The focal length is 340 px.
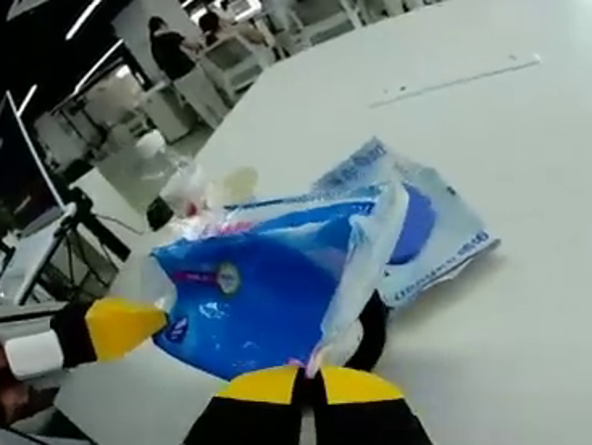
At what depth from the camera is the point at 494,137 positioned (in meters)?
0.33

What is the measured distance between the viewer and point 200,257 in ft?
0.56

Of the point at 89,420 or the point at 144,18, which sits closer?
the point at 89,420

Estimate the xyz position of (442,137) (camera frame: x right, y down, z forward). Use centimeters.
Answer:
(17.7, -10.1, 37.4)

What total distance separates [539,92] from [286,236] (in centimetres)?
40.5

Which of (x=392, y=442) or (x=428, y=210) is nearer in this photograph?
(x=392, y=442)

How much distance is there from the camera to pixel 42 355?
12.3 centimetres

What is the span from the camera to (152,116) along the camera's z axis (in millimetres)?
3884

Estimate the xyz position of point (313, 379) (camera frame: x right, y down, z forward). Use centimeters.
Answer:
(0.6, 5.3, 10.6)

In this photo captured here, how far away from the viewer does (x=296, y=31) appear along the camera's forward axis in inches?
97.27

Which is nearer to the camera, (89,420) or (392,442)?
(392,442)

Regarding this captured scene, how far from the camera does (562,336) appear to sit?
0.543 ft

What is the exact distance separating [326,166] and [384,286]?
231mm

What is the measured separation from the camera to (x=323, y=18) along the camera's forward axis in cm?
231.9

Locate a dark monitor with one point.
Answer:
(8, 195)

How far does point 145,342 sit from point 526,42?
74.7 centimetres

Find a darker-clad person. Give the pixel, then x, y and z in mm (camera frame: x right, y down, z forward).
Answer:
[168, 55], at (-1297, -1662, 2957)

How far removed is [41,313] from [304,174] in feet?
1.24

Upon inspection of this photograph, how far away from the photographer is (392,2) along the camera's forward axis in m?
2.25
